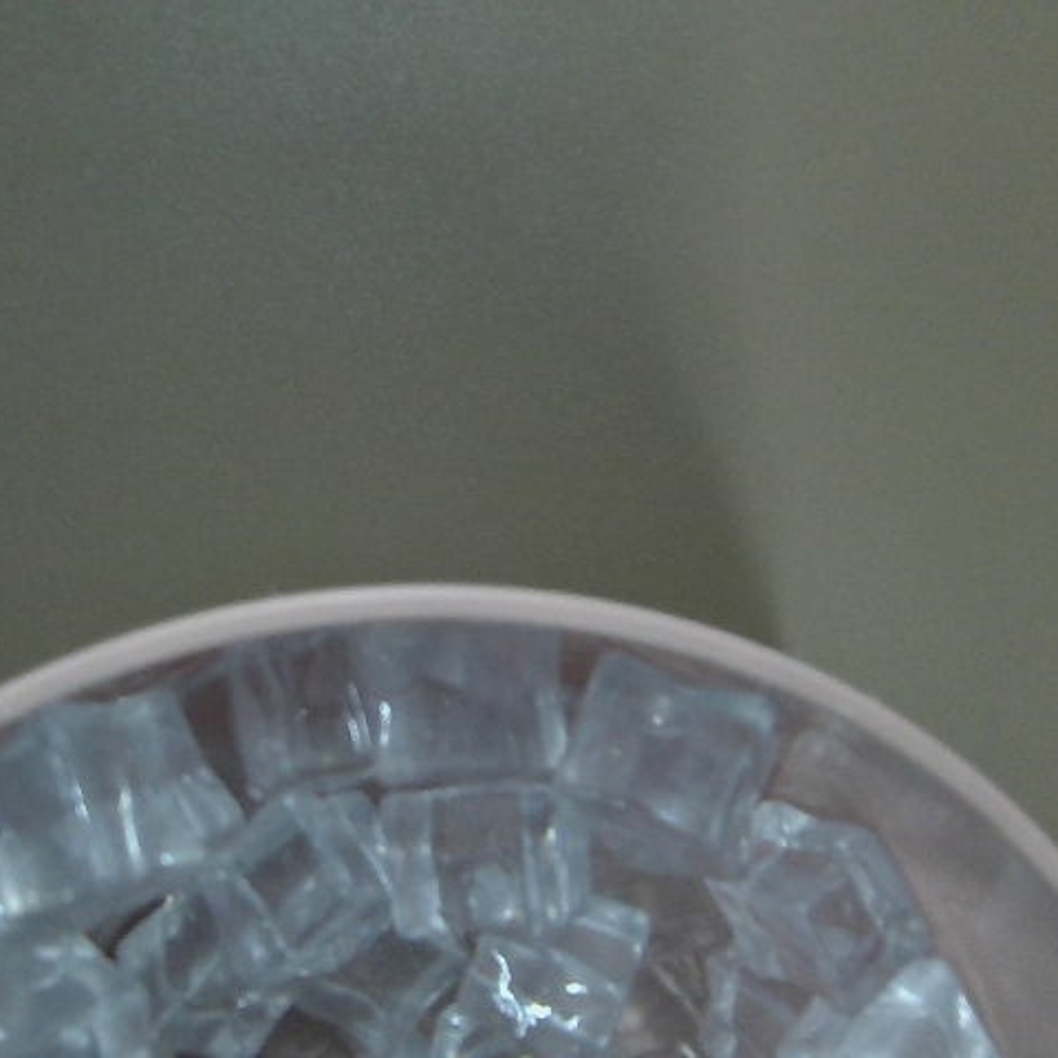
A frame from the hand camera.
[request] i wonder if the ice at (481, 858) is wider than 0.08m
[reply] no
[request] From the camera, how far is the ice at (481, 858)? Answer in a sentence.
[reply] The picture puts the ice at (481, 858) at a depth of 0.17m.
